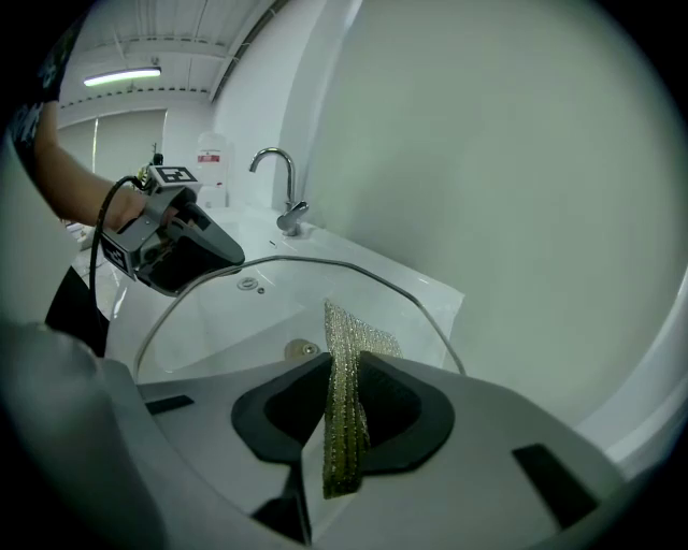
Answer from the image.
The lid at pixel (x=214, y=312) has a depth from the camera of 34 centimetres.
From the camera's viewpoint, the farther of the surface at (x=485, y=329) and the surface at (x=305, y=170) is the surface at (x=305, y=170).
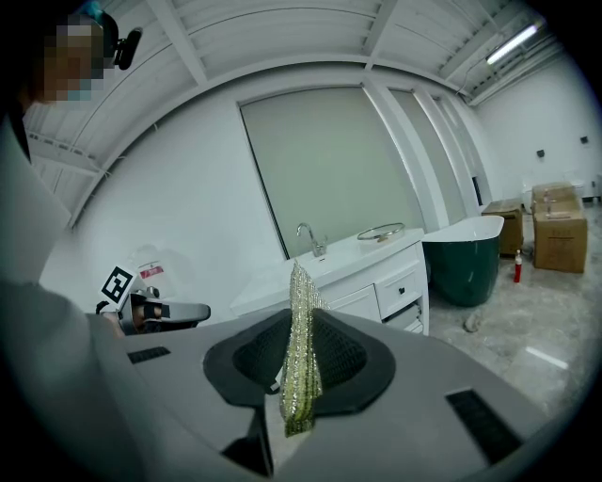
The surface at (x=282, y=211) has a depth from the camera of 121 centimetres.
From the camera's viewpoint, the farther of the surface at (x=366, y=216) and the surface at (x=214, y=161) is the surface at (x=366, y=216).
